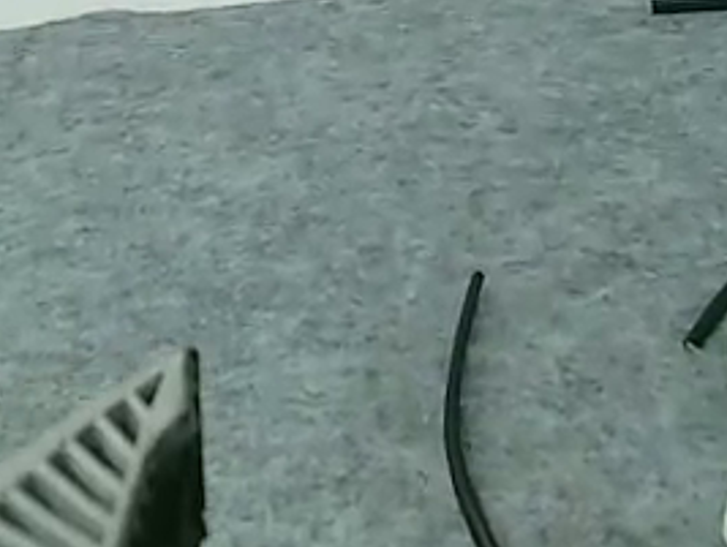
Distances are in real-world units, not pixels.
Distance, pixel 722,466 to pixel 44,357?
Roughly 17.0 centimetres in a straight line.
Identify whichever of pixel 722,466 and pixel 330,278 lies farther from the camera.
That would be pixel 330,278.
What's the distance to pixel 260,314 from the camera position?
It's roughly 32.9 centimetres from the lens.
